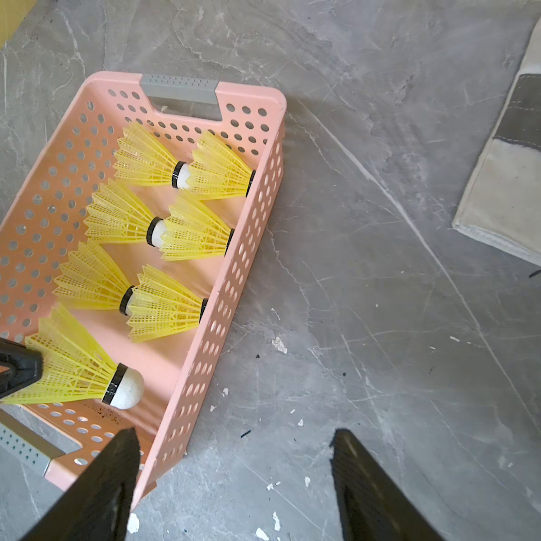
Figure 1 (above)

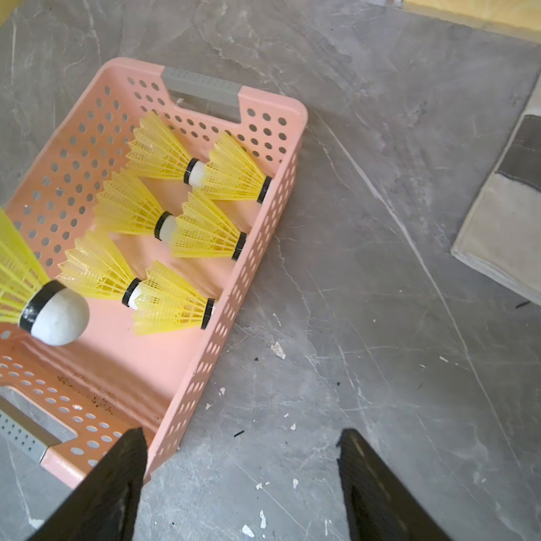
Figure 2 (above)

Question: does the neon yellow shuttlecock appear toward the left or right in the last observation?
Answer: Left

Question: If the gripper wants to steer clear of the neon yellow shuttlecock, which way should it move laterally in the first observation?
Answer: Right

